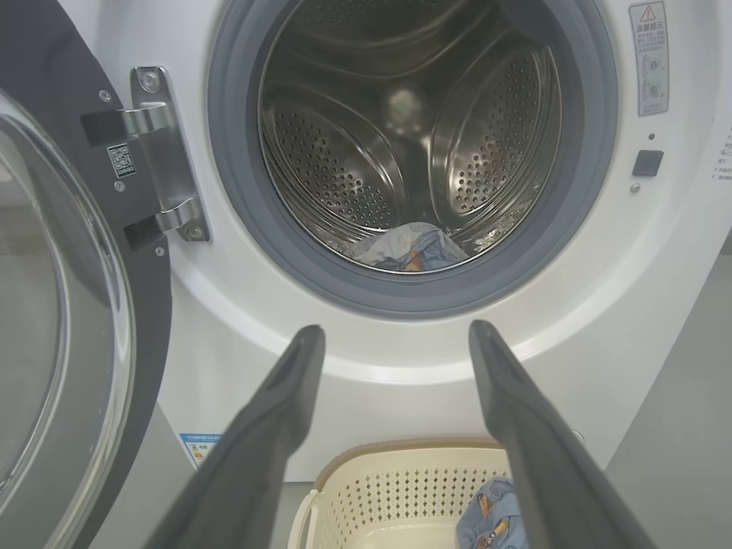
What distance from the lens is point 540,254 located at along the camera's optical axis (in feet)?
1.135

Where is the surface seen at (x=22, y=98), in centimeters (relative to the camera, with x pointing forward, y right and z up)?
(20.7, -17.7, 9.1)

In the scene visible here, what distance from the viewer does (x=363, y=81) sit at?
0.601 meters

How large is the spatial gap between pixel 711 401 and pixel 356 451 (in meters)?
0.686

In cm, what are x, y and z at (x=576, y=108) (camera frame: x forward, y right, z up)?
(29.1, 17.2, 13.6)

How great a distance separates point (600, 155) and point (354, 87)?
0.423 metres

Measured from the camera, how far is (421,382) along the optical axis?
414 mm

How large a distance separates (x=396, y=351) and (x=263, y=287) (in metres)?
0.156

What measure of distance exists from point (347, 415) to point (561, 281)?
0.287m

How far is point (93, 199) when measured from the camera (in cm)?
25.0

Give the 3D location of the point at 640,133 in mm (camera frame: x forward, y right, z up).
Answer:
(290, 229, 119)

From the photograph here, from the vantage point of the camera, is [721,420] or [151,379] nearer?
[151,379]

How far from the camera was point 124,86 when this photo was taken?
299mm

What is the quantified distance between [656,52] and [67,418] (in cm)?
48.6

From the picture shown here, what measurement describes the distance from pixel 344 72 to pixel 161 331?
1.556ft

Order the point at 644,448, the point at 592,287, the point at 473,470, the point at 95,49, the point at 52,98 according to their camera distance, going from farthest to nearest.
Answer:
the point at 644,448 → the point at 473,470 → the point at 592,287 → the point at 95,49 → the point at 52,98

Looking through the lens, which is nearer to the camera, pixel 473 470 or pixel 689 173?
pixel 689 173

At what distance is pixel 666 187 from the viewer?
0.995 ft

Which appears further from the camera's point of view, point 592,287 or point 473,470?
point 473,470

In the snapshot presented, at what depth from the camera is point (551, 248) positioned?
0.343 metres

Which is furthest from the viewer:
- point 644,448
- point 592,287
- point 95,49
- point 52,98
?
point 644,448

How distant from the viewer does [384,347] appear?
1.355ft

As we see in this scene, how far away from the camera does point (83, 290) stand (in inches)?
9.82
